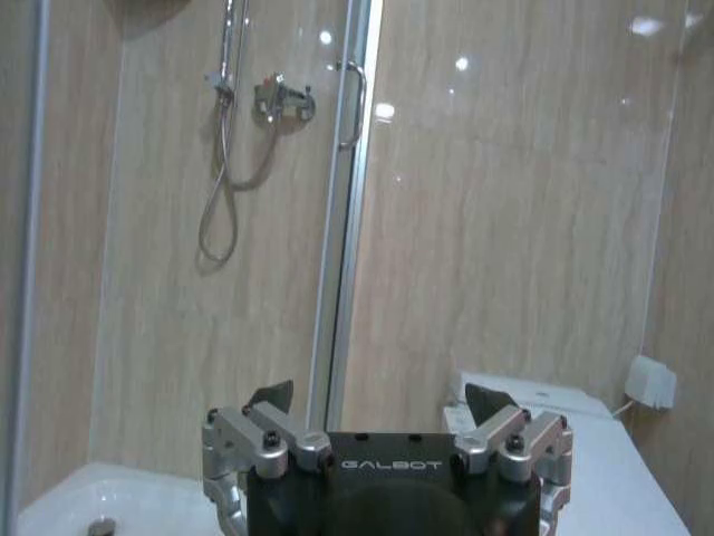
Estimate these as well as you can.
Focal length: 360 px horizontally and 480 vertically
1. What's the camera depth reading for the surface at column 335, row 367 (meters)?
about 0.9 metres
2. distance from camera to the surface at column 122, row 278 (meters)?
about 1.2 metres
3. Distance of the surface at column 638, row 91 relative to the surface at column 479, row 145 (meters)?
about 0.6 metres
